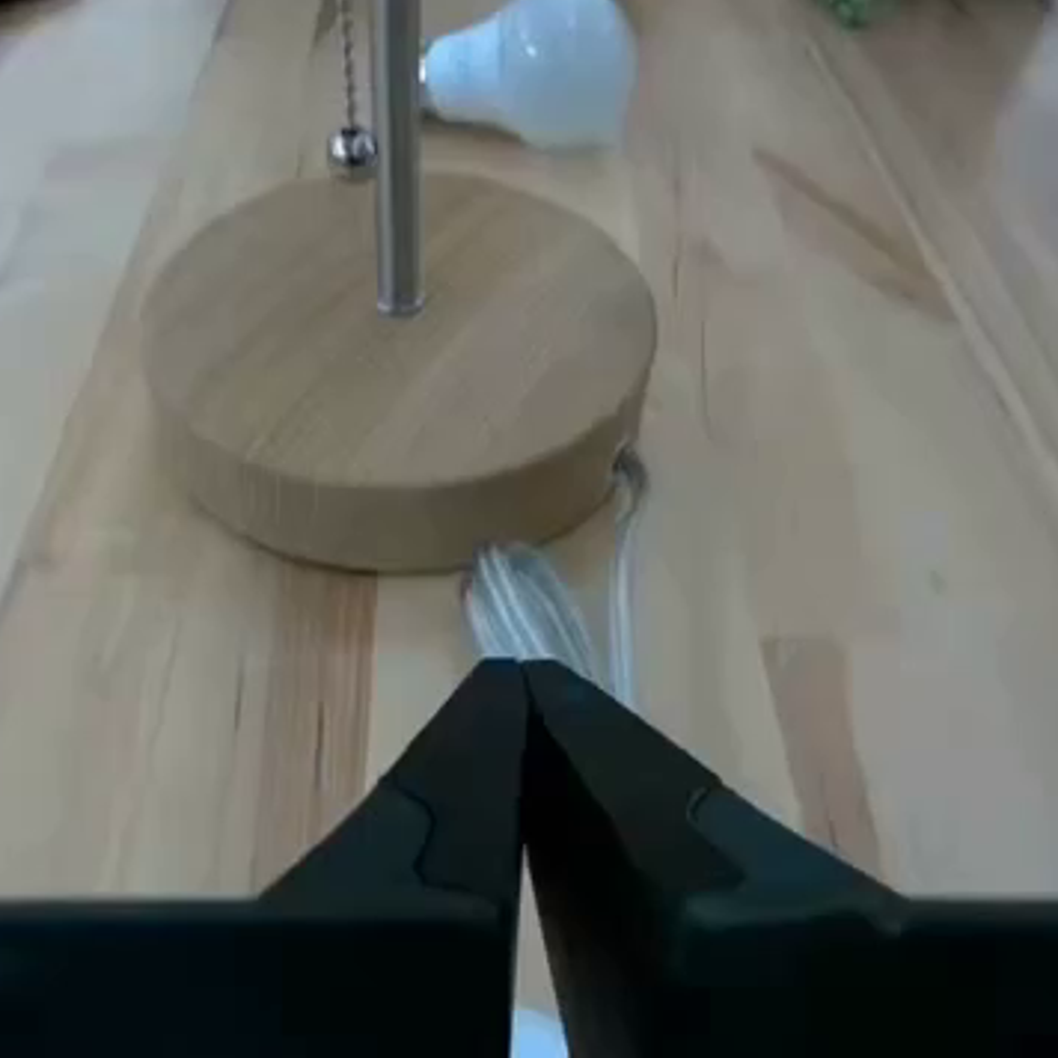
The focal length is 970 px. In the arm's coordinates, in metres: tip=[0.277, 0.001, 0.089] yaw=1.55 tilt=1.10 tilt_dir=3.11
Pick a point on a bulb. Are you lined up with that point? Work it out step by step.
Bulb: pixel (533, 72)
Where the gripper would land if lowered vertically: (483, 984)
Gap right in the picture ≈ 0.029 m
Gap up in the picture ≈ 0.311 m
Picture right, in the arm's axes = (cos(yaw), sin(yaw)) = (cos(1.55), sin(1.55)) = (0.021, 1.000)
Picture up, in the arm's axes = (-sin(yaw), cos(yaw)) = (-1.000, 0.021)
Move = gap right * picture right + gap up * picture up = 0.029 * (0.021, 1.000) + 0.311 * (-1.000, 0.021) = (-0.310, 0.036) m
New position = tip + move = (0.277, 0.001) + (-0.310, 0.036) = (-0.033, 0.037) m
Distance to move = sqrt((-0.310)^2 + 0.036^2) = 0.312 m
Lined up (within 0.02 m)? 0.312 >= 0.02, so no
